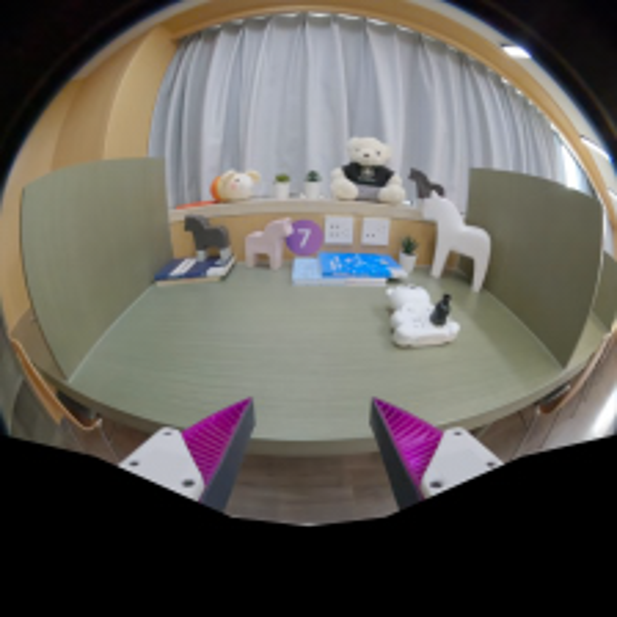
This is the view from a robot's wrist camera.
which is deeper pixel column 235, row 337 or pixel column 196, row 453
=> Pixel column 235, row 337.
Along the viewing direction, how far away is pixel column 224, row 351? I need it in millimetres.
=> Approximately 385 mm.
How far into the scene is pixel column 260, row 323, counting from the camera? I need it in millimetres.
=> Approximately 457 mm.
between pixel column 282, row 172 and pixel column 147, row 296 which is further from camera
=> Pixel column 282, row 172.
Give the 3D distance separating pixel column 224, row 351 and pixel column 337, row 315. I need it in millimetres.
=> Approximately 230 mm.
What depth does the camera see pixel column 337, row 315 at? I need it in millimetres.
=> Approximately 484 mm.
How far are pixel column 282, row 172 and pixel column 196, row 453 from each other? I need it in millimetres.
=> Approximately 1206 mm.
